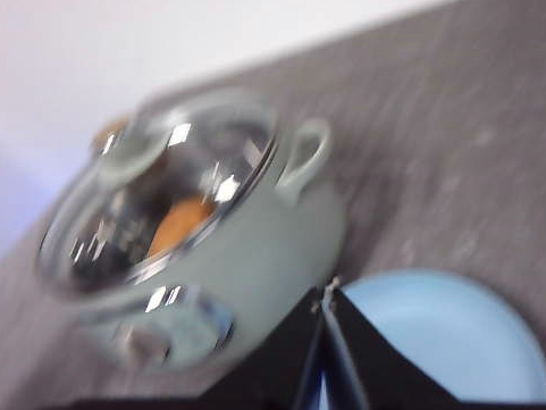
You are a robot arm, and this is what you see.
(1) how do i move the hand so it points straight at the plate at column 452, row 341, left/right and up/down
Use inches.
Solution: 3.5 right, 5.7 down
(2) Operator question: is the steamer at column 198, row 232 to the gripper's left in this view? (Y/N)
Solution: Y
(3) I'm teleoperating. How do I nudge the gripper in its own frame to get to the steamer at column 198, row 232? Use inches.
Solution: 3.3 left, 2.8 down, 7.8 forward
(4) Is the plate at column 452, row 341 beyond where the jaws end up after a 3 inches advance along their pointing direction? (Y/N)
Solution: Y
